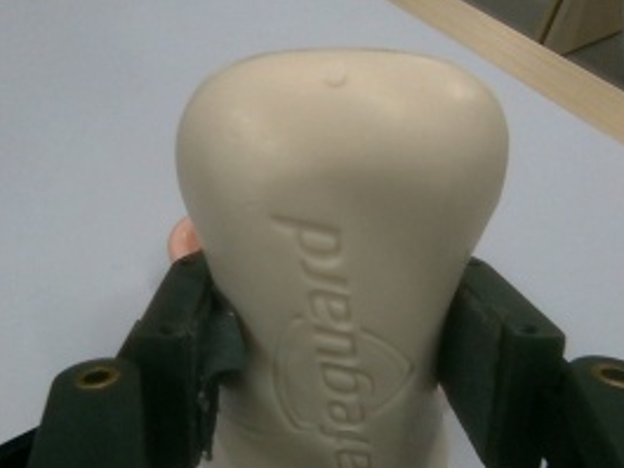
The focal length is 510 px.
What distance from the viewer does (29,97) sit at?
0.323 metres

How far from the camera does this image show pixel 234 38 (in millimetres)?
386

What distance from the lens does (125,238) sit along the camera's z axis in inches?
10.07

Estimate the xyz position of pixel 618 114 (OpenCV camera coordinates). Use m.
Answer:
(0.230, -0.090, 0.403)

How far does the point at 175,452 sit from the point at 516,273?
22.7cm

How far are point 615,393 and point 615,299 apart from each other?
0.220 metres

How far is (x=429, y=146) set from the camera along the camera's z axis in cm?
7.4

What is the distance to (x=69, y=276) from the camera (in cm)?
23.8

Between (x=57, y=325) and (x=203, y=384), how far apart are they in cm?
17.7

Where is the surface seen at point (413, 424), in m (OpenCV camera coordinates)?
(0.017, 0.032, 0.087)

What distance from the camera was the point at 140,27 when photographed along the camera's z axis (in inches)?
15.30

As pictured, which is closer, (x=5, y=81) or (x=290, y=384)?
(x=290, y=384)

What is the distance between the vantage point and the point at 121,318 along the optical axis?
22.6 cm

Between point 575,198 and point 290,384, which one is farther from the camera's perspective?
point 575,198

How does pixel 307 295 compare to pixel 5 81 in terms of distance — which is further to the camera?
pixel 5 81

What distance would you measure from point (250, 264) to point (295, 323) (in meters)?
0.012

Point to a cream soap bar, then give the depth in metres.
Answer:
(342, 278), 0.078 metres

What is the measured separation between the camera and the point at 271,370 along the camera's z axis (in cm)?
8.3
